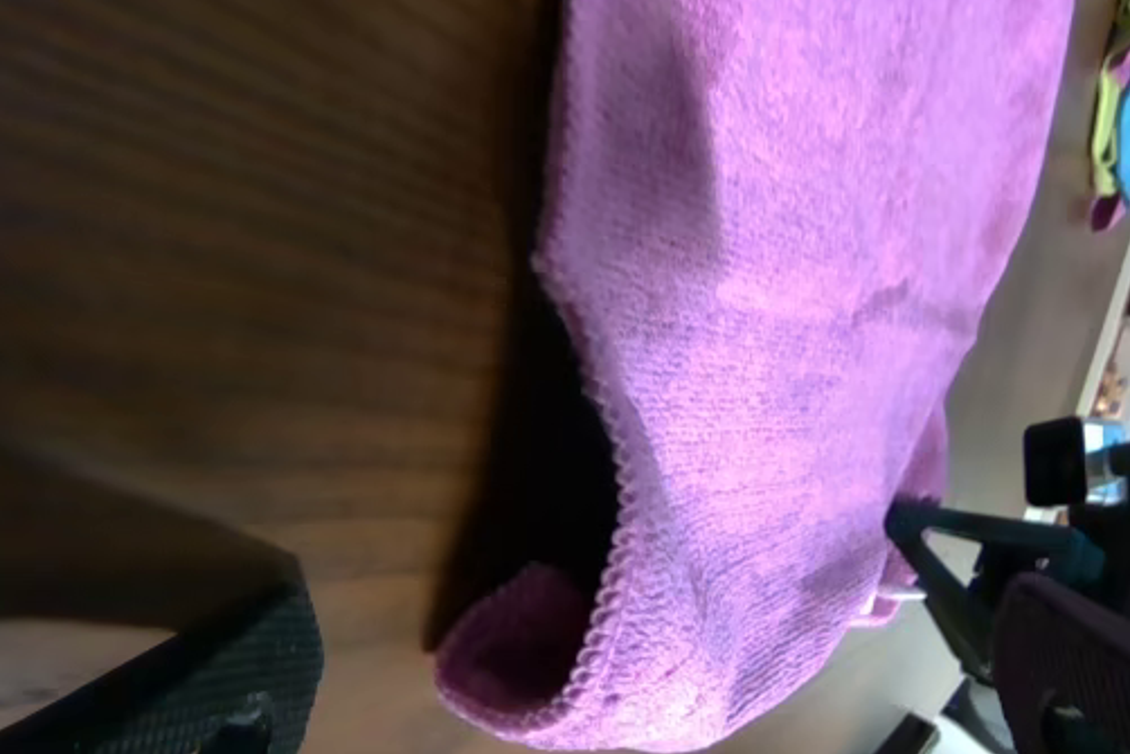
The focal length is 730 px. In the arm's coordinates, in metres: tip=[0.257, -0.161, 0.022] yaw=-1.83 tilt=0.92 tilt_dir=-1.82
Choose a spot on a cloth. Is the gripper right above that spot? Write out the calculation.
Cloth: pixel (806, 86)
Spot straight below the gripper: (614, 601)
Error right in the image ~ 0.100 m
Error up in the image ~ 0.056 m
Image right, in the arm's axes = (cos(yaw), sin(yaw)) = (cos(-1.83), sin(-1.83)) = (-0.256, -0.967)
Image up, in the arm's axes = (-sin(yaw), cos(yaw)) = (0.967, -0.256)
Move = error right * image right + error up * image up = 0.100 * (-0.256, -0.967) + 0.056 * (0.967, -0.256) = (0.029, -0.111) m
New position = tip + move = (0.257, -0.161) + (0.029, -0.111) = (0.286, -0.272) m
Distance to move = sqrt(0.029**2 + (-0.111)**2) = 0.115 m
Lined up (within 0.02 m)? 0.115 >= 0.02, so no
